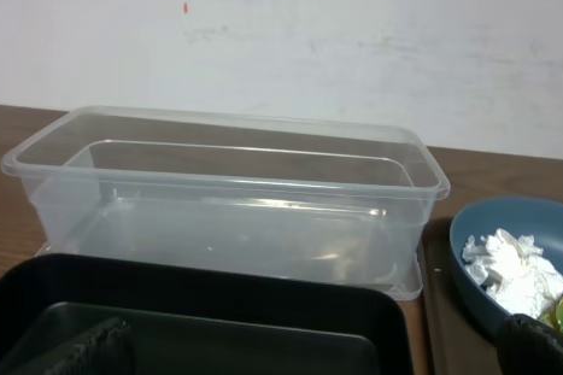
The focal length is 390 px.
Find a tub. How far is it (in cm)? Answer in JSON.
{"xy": [228, 185], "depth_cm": 27.3}
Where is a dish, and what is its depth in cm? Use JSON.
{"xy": [528, 222], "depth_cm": 39.4}
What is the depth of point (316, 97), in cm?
59.1
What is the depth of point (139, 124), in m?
0.377
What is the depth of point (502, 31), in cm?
53.1
